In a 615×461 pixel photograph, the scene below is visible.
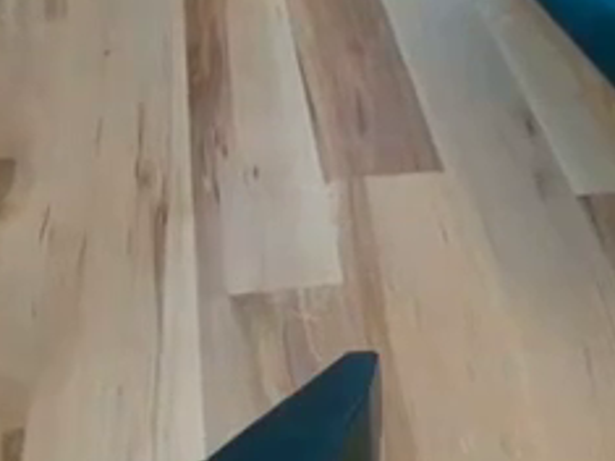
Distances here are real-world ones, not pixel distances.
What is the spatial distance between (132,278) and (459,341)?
0.100 m

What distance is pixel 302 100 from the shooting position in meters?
0.332

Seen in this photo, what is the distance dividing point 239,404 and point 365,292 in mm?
53

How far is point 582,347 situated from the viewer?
24.3 cm

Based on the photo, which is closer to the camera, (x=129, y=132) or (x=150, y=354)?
(x=150, y=354)

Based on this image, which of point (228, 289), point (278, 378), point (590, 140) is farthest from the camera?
point (590, 140)

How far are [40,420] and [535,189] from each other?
17.5 cm

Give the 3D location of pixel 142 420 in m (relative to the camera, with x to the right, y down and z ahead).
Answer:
(-0.042, 0.049, 0.228)

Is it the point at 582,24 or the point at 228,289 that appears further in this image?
the point at 582,24

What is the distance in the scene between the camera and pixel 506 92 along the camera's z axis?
13.33 inches

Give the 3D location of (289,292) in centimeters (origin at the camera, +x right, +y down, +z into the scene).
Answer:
(-0.4, 1.9, 26.1)

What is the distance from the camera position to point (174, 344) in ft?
0.811

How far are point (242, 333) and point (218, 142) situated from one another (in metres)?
0.090

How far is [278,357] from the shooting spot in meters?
0.242

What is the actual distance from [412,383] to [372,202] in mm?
76

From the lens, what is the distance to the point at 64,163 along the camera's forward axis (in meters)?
0.305

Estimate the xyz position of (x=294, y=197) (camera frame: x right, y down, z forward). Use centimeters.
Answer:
(-0.3, -1.1, 29.1)

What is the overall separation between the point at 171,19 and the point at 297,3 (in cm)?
5.5

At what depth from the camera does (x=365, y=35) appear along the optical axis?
0.368m

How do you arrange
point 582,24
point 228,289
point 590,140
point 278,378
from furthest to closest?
point 582,24
point 590,140
point 228,289
point 278,378

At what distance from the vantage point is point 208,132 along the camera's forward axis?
31.8 centimetres

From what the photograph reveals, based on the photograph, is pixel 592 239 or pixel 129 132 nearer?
pixel 592 239

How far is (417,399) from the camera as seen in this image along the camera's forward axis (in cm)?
23.2
